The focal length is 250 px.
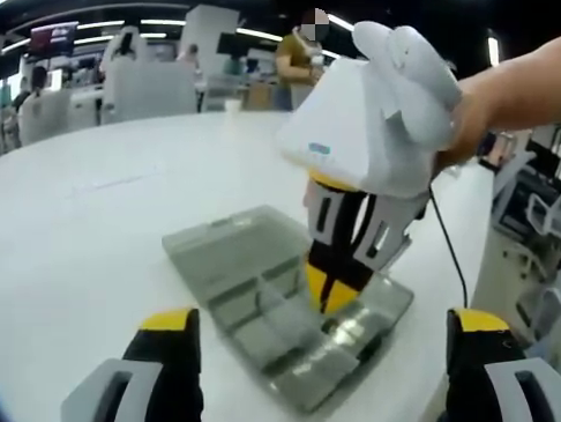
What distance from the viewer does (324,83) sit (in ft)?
0.296

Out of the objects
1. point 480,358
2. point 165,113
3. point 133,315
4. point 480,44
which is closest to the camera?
point 480,358

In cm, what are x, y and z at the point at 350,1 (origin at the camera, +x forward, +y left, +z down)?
(311.4, -107.0, -380.7)

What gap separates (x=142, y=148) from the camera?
595 millimetres

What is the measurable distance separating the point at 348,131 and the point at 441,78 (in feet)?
0.131

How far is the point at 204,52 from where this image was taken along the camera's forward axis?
371.0 cm

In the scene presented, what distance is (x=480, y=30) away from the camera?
215.7 cm

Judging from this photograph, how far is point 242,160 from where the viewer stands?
59.1cm

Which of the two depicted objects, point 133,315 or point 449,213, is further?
point 449,213

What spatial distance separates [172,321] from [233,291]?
0.366 feet

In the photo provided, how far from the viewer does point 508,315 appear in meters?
1.005

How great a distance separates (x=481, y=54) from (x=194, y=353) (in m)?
5.263

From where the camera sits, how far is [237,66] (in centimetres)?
336.0

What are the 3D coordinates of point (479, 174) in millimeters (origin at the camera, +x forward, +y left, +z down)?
(993, -1063, -202)

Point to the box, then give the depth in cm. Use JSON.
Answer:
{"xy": [286, 303], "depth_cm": 19.2}

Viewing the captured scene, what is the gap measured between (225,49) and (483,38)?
4424 mm

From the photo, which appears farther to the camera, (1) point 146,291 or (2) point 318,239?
(1) point 146,291

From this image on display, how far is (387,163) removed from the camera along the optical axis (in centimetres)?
8.2
